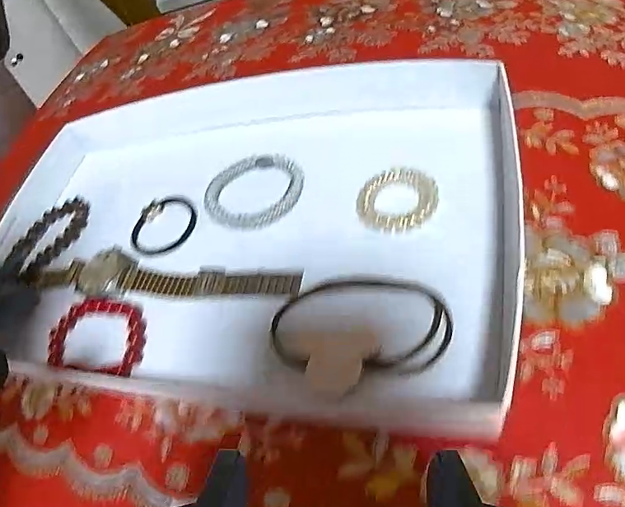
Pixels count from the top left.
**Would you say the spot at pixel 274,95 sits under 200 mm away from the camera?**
Nope

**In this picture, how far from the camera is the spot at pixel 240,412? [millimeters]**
The spot at pixel 240,412 lies at roughly 217 mm from the camera.

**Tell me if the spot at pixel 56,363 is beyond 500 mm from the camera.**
Nope

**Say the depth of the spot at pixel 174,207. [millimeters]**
The photo places the spot at pixel 174,207 at a depth of 313 mm.

